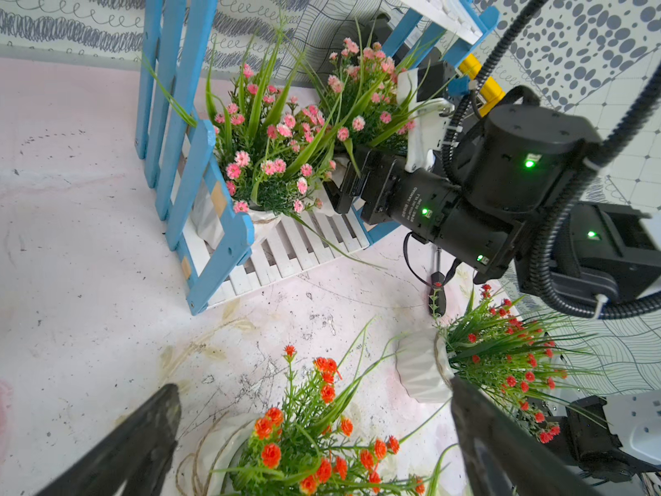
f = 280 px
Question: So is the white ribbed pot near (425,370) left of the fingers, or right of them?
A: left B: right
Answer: B

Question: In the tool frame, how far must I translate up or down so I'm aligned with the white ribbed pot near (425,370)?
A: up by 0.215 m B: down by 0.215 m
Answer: B

